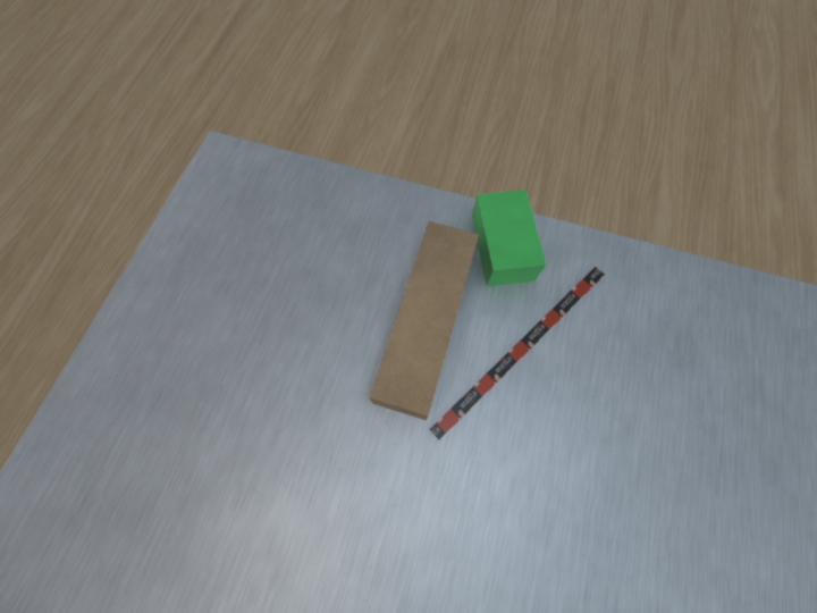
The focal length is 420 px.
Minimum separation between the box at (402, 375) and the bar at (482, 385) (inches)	0.3
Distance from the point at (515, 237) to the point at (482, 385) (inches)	6.5
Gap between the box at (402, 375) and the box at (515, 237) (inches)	0.3
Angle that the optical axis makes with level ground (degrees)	69
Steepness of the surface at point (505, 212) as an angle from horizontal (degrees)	0
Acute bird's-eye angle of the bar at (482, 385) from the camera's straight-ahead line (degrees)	47
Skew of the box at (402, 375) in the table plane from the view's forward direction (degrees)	17
